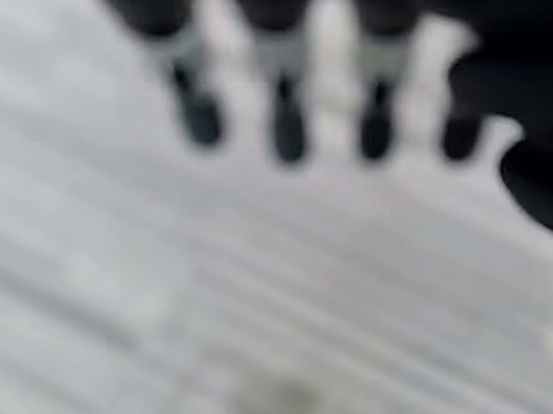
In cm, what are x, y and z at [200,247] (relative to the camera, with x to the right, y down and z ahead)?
(-7.5, 4.2, 60.9)

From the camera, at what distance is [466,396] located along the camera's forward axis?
511mm

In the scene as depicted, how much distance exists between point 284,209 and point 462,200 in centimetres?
18.9

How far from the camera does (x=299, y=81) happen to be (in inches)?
6.27

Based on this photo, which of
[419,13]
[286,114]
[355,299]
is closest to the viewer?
[419,13]

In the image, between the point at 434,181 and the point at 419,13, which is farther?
the point at 434,181

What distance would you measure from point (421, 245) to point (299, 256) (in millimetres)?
126

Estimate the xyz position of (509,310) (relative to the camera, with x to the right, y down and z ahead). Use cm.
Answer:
(22.9, 10.2, 54.7)

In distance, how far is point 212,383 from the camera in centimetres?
53.9

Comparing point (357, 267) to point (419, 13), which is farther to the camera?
point (357, 267)

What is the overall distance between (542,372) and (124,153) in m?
0.488

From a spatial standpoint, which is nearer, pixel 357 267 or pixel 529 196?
pixel 529 196

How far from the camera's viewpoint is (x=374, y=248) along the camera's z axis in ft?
1.937

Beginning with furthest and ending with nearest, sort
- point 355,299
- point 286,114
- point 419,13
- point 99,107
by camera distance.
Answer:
point 99,107, point 355,299, point 286,114, point 419,13

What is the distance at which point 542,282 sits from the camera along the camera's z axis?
21.98 inches

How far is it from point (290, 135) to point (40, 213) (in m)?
0.513

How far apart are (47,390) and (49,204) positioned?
0.642 feet

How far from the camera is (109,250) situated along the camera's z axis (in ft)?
2.019

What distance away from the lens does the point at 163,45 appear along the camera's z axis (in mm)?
135

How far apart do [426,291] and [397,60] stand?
1.495 feet

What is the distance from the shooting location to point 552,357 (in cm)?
52.1

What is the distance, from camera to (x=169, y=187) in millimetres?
646

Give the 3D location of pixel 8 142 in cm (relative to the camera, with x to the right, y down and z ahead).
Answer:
(-28.4, -6.6, 69.1)
